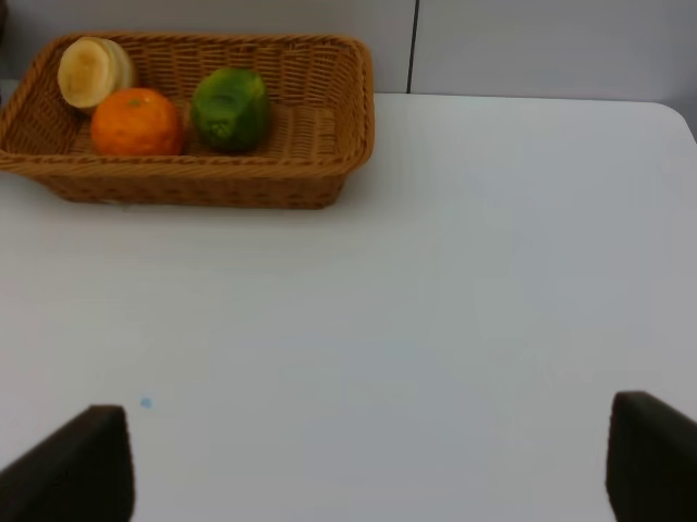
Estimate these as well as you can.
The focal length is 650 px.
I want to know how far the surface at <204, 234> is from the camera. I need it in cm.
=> approximately 53.8 cm
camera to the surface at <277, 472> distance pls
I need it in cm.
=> approximately 39.8 cm
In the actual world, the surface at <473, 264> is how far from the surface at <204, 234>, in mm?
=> approximately 219 mm
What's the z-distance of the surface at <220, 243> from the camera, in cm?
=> approximately 53.2 cm
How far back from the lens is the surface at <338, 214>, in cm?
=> approximately 55.7 cm
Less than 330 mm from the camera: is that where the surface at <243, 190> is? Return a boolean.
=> false
